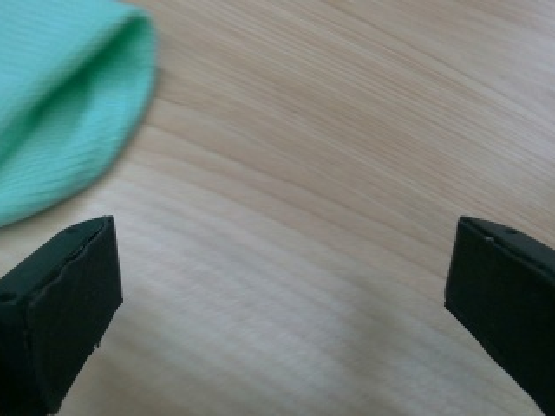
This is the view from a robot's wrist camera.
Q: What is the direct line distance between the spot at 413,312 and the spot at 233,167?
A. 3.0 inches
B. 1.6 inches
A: A. 3.0 inches
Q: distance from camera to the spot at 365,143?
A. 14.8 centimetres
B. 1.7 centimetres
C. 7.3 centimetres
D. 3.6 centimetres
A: A. 14.8 centimetres
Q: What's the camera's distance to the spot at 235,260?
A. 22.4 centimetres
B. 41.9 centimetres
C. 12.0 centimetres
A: C. 12.0 centimetres
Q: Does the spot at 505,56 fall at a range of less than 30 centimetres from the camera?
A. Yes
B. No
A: A. Yes
